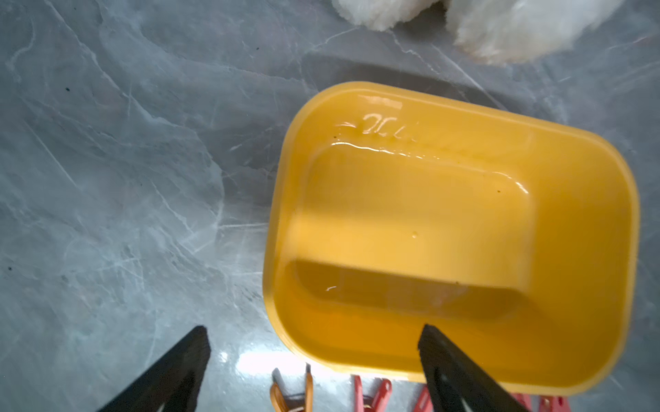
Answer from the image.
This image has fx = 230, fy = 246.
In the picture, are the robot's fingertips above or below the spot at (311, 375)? above
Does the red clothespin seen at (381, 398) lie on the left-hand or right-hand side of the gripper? right
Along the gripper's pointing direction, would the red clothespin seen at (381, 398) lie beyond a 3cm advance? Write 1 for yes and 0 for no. 1
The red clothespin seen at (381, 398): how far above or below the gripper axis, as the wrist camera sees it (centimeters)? 14.1 down
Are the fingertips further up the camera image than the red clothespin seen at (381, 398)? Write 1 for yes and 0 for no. 1
